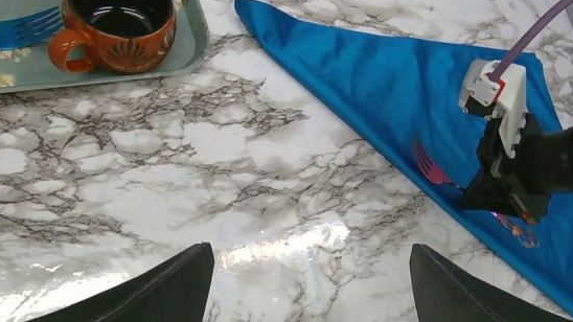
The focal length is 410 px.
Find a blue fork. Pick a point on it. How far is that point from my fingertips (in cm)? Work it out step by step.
Where the fingertips would meet: pixel (310, 254), depth: about 14.9 cm
Blue fork: pixel (17, 28), depth: about 32.1 cm
Ahead = object depth - fingertip depth = 32.1 - 14.9 = 17.2 cm
Right of the fingertips: about -24.0 cm
Down from the fingertips: about -15.6 cm
Distance = sqrt(ahead^2 + right^2 + down^2) = sqrt(17.2^2 + (-24.0)^2 + (-15.6)^2) = 33.4 cm
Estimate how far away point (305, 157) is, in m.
0.412
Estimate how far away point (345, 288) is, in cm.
39.2
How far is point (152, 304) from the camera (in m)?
0.099
